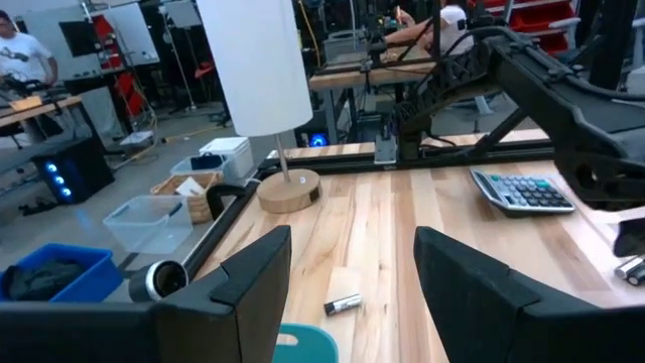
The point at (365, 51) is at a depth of 257.7cm.
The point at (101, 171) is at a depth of 332.0cm.
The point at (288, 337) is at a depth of 32.6cm.
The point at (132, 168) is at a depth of 373.3cm.
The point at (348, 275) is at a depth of 48.3cm.
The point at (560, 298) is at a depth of 6.2cm.
